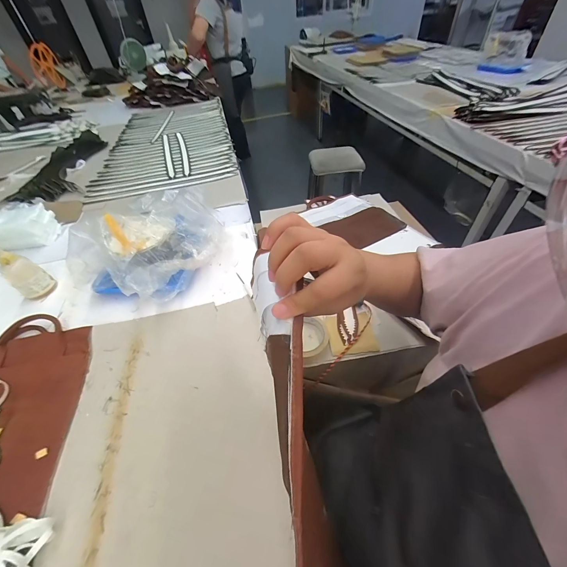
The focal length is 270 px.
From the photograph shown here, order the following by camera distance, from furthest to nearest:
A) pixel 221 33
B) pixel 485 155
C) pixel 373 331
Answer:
pixel 221 33
pixel 485 155
pixel 373 331

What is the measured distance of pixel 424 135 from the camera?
1369 mm

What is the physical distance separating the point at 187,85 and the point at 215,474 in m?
2.165

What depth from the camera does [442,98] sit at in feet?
4.606

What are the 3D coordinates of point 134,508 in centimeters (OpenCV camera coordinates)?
(-19.5, 29.4, 35.1)

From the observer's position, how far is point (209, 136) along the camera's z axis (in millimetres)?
1310

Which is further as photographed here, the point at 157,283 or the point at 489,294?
the point at 157,283

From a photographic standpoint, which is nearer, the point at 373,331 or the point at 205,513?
the point at 205,513

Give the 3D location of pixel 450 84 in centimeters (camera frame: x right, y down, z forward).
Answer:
(93.7, -111.9, 149.4)

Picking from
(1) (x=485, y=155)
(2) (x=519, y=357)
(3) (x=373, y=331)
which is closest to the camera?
(2) (x=519, y=357)

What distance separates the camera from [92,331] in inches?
21.13

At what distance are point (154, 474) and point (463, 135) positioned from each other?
1.509 metres

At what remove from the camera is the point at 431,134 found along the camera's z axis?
52.17 inches

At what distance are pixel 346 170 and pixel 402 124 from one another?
389 mm

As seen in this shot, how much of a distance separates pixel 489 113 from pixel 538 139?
0.223 m

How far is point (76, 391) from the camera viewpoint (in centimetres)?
46.2

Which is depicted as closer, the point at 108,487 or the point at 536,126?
the point at 108,487

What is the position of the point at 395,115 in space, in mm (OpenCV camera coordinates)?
(639, -961, 1517)

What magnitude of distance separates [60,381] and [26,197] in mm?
840

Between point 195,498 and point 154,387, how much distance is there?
182mm

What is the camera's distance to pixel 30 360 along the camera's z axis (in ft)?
1.614

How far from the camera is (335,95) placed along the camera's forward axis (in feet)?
7.897

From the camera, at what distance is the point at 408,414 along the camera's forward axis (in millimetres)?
267
